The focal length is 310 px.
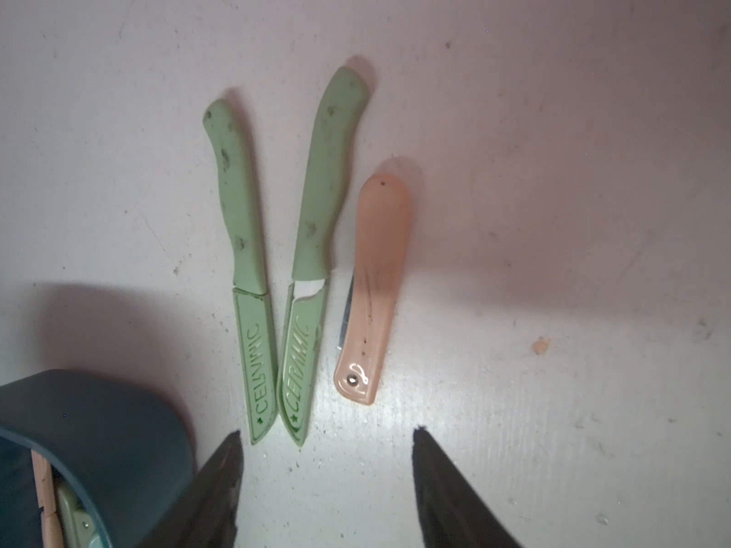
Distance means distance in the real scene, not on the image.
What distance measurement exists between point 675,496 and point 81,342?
1.106 feet

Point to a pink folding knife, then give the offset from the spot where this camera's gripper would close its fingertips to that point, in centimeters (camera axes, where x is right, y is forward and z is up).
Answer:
(376, 285), offset (1.4, 4.7, 4.6)

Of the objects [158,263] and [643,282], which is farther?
[158,263]

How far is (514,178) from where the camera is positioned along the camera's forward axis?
0.133 metres

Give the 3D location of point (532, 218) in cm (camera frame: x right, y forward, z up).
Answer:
(6.7, 13.3, 2.1)

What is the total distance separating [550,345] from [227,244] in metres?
0.162

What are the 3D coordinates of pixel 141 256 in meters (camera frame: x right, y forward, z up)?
(-0.140, 0.177, 0.010)

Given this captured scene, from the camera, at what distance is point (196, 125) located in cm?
15.8

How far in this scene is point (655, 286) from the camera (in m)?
0.129

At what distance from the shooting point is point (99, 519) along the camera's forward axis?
0.127m

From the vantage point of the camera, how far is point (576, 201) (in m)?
0.130

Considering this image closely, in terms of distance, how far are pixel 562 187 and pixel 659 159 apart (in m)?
0.030

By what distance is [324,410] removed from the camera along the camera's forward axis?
0.551 ft

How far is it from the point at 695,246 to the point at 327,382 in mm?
159

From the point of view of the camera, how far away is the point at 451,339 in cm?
14.7

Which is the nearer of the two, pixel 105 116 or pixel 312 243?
pixel 312 243

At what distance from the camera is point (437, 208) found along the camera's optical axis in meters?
0.140

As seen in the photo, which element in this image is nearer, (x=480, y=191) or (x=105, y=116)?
(x=480, y=191)
